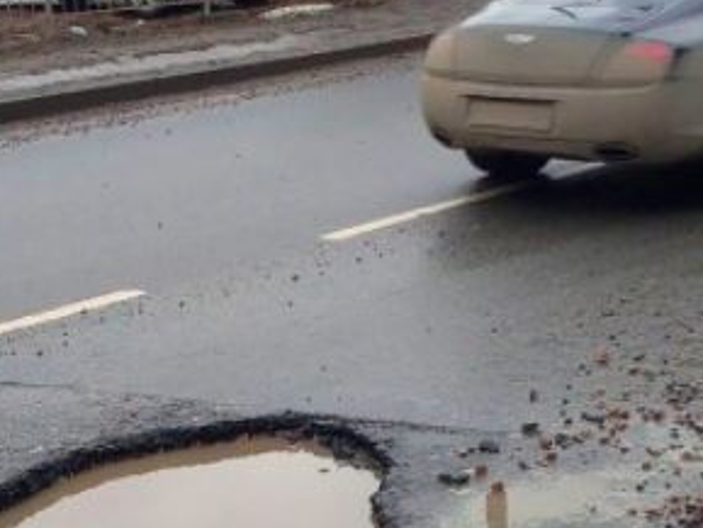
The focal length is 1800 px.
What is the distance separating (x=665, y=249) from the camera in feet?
28.1

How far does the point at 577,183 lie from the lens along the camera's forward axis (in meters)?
10.2

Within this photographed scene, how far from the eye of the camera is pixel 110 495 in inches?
222

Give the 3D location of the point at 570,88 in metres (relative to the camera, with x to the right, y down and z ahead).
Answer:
(1.12, -0.90, 9.23)

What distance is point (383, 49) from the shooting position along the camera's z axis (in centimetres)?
1701

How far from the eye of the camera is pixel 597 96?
9139 mm

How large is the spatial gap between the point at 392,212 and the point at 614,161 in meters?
1.19

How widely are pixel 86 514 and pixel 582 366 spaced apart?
2077mm

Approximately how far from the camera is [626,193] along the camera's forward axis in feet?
32.5

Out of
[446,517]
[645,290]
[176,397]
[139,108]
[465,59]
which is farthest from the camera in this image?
[139,108]

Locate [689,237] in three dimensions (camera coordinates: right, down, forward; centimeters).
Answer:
(165, -13, 880)

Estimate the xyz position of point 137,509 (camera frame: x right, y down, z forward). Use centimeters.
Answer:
(-66, 76, 553)

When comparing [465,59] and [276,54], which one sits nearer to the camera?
[465,59]

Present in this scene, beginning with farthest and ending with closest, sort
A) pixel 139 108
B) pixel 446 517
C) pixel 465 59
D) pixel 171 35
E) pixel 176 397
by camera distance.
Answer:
pixel 171 35, pixel 139 108, pixel 465 59, pixel 176 397, pixel 446 517

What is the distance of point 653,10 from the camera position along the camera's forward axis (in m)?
9.33

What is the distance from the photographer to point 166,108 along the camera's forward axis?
14175mm

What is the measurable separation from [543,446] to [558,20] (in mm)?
4101

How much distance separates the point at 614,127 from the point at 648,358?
103 inches

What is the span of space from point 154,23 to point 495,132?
9804mm

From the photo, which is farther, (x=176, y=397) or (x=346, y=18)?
(x=346, y=18)

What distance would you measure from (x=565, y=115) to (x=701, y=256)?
1.26m

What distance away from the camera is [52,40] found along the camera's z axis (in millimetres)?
17690
